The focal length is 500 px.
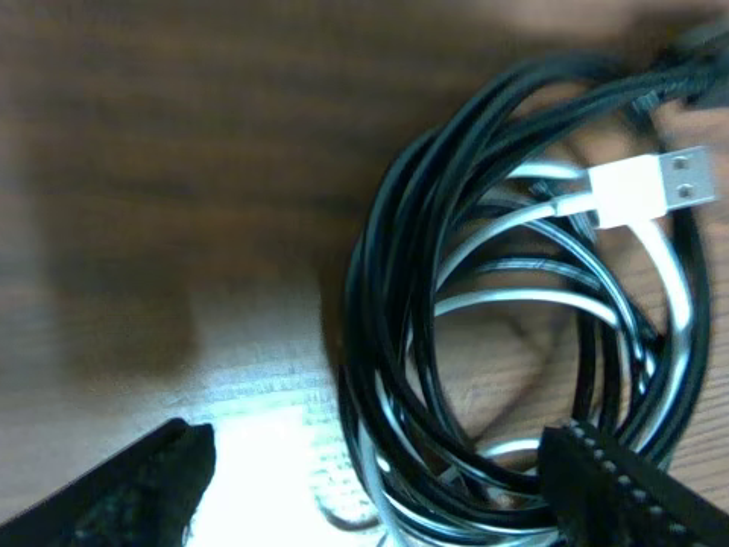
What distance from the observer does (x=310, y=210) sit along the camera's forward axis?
4.55 inches

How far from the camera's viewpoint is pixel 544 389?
142mm

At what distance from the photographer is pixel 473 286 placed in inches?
5.07

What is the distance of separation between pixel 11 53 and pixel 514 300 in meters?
0.125

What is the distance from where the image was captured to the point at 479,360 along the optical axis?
0.440 ft

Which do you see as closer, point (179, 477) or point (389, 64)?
point (179, 477)

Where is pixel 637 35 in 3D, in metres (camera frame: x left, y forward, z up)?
(-0.074, 0.130, 0.064)

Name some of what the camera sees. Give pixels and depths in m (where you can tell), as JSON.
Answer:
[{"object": "cables", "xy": [527, 318]}, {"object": "white plug", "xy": [656, 186], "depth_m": 0.096}]

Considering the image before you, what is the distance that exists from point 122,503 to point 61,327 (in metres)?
0.052

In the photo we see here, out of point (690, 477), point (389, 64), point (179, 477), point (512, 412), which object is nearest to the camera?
point (179, 477)

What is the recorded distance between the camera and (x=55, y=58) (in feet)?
0.320

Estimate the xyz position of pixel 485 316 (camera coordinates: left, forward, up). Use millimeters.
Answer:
(-33, 132, -12)

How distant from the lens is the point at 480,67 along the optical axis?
0.120 metres

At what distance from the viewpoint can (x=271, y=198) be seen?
0.113 m

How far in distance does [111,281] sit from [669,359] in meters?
0.133

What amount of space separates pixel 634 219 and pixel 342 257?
0.210ft

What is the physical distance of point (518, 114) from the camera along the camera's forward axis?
124 millimetres

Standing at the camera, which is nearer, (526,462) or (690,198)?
(690,198)
